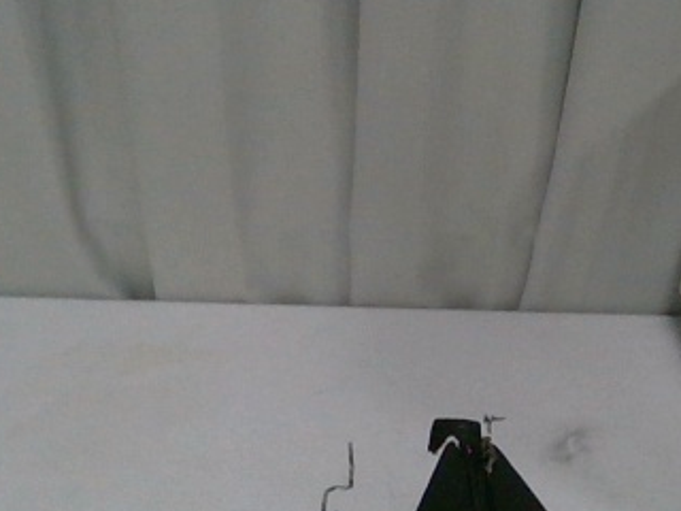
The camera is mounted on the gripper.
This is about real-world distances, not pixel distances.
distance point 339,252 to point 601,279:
6.7 inches
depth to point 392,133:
19.1 inches
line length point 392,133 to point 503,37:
3.2 inches
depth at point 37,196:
20.5 inches
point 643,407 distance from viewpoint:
19.2 inches
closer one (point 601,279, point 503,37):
point 503,37
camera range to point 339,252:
21.3 inches
